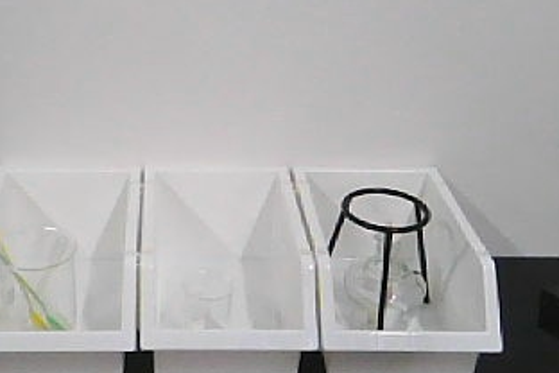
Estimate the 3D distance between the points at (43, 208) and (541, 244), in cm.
55.7
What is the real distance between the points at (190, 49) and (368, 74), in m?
0.182
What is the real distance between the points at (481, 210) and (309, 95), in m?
0.242
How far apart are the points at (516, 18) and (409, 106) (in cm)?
13.6
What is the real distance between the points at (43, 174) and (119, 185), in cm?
8.1
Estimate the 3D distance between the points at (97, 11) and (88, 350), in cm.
33.1
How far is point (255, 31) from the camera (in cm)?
88.1
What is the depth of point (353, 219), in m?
0.941
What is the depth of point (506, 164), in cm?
95.0
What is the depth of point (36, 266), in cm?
96.0
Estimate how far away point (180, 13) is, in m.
0.878
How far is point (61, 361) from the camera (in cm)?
77.8
